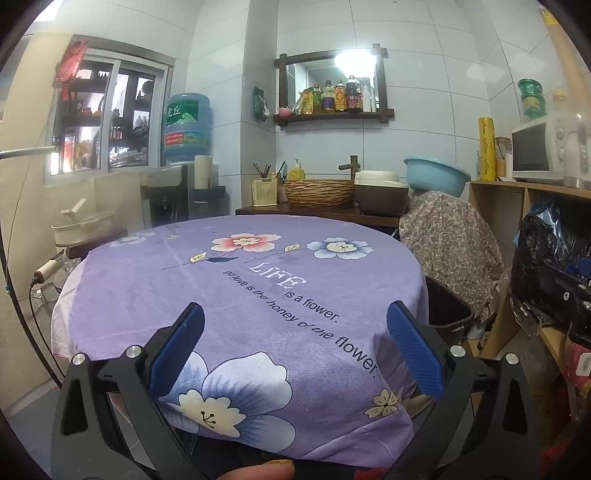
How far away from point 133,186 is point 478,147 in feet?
6.735

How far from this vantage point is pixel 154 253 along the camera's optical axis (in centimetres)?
43.0

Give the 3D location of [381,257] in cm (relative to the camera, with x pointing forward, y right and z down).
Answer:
(41.0, 16.4, 3.4)

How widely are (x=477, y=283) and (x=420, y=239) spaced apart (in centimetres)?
33.6

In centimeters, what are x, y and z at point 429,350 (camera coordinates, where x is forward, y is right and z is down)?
(6.7, 5.0, 4.2)

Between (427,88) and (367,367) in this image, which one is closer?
(367,367)

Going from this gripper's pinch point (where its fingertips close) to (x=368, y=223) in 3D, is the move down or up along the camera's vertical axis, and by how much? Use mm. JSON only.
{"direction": "up", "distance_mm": 100}

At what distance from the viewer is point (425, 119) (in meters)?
1.072

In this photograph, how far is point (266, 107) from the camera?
119.3cm

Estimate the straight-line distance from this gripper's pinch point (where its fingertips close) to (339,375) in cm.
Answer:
8.8

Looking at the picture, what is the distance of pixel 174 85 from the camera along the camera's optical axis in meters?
1.083

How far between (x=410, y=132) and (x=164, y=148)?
143.1cm

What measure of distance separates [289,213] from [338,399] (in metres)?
0.940

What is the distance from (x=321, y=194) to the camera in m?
1.012

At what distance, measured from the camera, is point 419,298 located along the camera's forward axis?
27.3 cm

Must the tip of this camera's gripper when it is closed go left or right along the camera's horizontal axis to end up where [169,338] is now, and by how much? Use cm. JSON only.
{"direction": "left", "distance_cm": 5.0}

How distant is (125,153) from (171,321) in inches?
52.67

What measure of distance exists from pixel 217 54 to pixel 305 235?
1.359m

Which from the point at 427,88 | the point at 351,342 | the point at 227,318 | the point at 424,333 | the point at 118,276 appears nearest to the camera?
the point at 424,333

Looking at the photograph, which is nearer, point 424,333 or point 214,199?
point 424,333

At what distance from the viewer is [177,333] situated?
79 millimetres

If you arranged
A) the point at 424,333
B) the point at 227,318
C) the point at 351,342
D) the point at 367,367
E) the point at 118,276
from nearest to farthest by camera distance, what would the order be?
the point at 424,333 → the point at 367,367 → the point at 351,342 → the point at 227,318 → the point at 118,276

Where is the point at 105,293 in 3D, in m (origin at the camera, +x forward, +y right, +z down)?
(0.246, -0.287, 0.081)

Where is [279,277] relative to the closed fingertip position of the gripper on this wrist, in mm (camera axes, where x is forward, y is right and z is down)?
(201, -24, 22)

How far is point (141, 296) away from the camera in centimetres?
25.5

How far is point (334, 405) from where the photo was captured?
5.66 inches

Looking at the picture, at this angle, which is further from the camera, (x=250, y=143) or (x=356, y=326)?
(x=250, y=143)
